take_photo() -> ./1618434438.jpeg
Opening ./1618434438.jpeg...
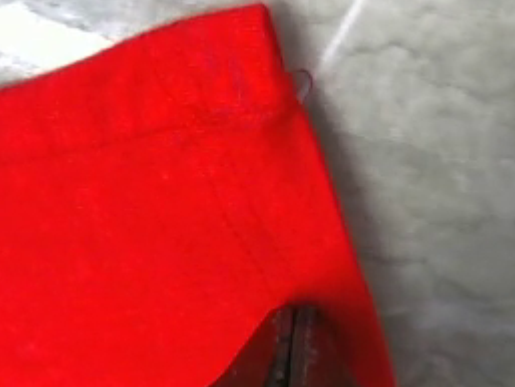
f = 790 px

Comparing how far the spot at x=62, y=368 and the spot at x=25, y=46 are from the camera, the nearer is the spot at x=25, y=46.
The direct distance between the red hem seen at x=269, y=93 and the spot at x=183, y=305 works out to 0.05 meters.
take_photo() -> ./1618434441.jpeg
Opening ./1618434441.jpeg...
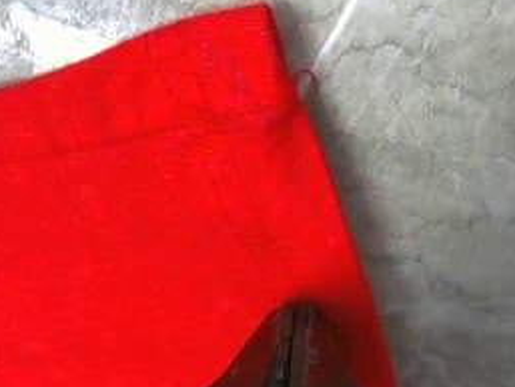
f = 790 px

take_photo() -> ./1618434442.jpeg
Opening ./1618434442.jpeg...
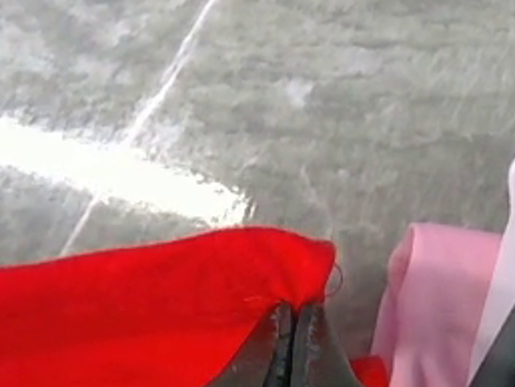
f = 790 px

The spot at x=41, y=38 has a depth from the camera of 0.24 meters.
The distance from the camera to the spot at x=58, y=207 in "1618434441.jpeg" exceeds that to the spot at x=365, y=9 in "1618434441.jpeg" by 0.04 meters.
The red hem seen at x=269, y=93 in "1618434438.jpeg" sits 0.13 meters from the camera.
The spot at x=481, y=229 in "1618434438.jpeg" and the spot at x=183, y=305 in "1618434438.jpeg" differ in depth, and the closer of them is the spot at x=481, y=229 in "1618434438.jpeg".
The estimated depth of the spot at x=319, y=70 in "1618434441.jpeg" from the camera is 0.13 meters.
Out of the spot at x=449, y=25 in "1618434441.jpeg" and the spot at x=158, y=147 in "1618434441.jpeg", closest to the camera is the spot at x=449, y=25 in "1618434441.jpeg".
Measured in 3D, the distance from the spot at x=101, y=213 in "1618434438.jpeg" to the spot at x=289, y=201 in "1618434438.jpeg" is 0.04 meters.
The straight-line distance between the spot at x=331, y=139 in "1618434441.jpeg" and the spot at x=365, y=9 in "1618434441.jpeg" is 0.02 meters.
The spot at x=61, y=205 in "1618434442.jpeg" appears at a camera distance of 0.24 meters.
